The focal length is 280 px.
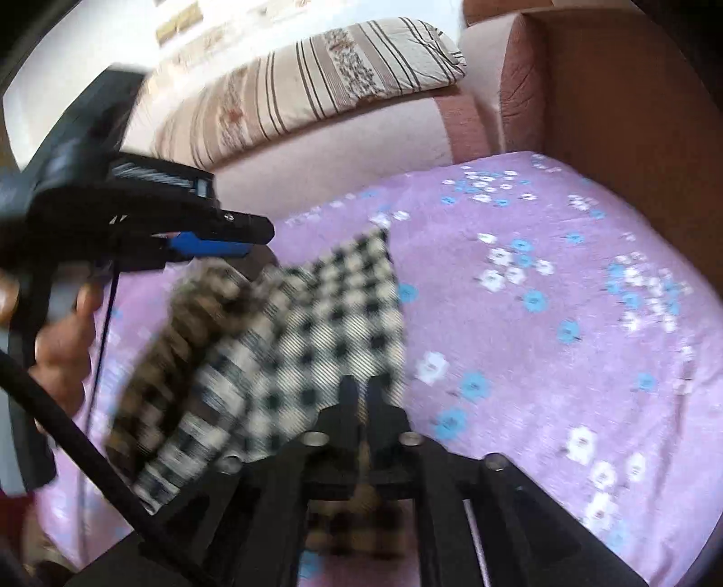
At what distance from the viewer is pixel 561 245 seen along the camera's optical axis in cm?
22.2

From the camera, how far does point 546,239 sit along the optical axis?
0.235m

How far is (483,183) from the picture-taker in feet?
1.184

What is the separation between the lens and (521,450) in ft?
0.403

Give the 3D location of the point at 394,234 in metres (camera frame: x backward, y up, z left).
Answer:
(-0.320, 0.090, -0.044)

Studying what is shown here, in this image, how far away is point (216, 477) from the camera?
59 millimetres

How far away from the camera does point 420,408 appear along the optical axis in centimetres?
16.7

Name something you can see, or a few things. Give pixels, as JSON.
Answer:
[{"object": "black cable", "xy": [68, 428]}]

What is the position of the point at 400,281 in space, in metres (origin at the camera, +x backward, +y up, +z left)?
(-0.257, 0.026, -0.040)

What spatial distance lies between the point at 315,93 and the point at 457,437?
579 mm

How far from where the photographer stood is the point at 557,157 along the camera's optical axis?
16.42 inches

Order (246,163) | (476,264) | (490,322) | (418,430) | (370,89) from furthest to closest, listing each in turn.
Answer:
(246,163)
(370,89)
(476,264)
(490,322)
(418,430)

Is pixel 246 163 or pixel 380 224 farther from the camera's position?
pixel 246 163

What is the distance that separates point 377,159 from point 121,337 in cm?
60.2

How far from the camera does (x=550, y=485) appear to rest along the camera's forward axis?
0.101 m

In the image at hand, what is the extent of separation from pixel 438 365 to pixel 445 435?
2.03 inches

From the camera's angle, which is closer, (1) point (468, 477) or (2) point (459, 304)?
(1) point (468, 477)

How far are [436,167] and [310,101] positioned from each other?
27.8 centimetres
